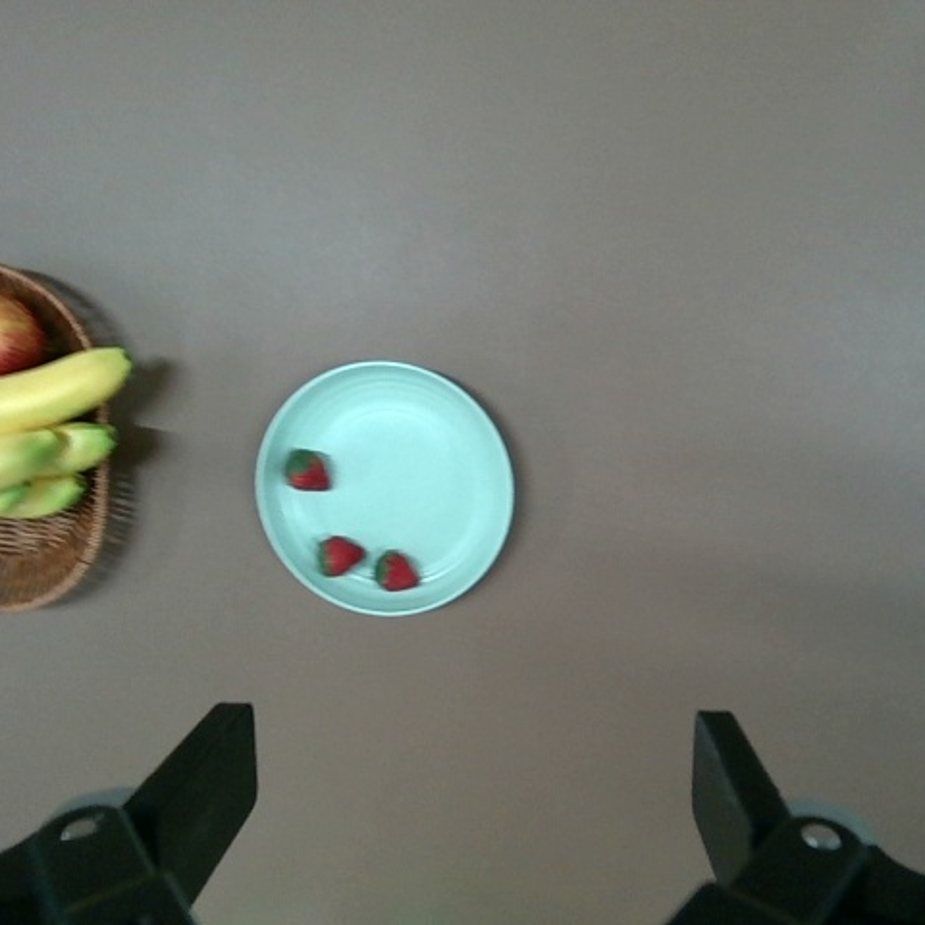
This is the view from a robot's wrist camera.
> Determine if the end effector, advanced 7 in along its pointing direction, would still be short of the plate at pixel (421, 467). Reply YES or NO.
YES
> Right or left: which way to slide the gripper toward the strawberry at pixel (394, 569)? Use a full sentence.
In the photo, the strawberry at pixel (394, 569) is found to the left of the gripper.
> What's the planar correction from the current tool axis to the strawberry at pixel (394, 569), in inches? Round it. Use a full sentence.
In the gripper's own frame, pointing the fingers straight at the strawberry at pixel (394, 569) calls for a shift of 4 in left and 2 in down.
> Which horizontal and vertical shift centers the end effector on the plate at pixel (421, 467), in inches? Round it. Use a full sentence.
For the TCP to aim directly at the plate at pixel (421, 467), the required in-plane correction is 3 in left and 1 in up.
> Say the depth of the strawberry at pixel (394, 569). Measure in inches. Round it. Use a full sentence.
Measured from the camera, the strawberry at pixel (394, 569) is 23 in away.
